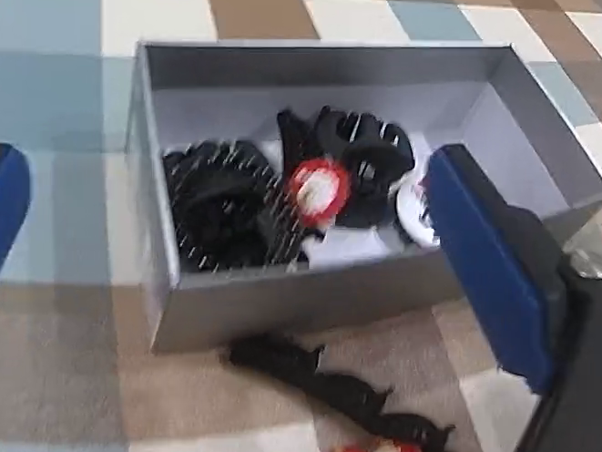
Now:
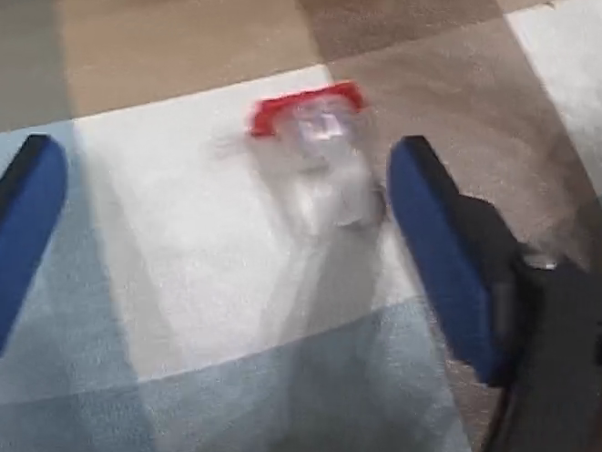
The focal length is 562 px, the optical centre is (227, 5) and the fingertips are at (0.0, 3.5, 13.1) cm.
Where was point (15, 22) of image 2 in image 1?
[81, 363]
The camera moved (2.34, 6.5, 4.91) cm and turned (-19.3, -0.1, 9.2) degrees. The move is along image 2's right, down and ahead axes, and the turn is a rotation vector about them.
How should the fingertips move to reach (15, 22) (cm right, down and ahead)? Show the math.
Match in image 1: (81, 363)
Lens distortion: too large to triangulate
Depth ≈ 14.4 cm
Right of the camera ≈ -5.7 cm
Down from the camera ≈ 0.5 cm
From the fingertips = (right, down, depth) − fingertips = (-5.7, 0.5, 14.4) − (0.0, 3.5, 13.1) = (-5.7, -3.0, 1.3) cm
Between the fingers? no
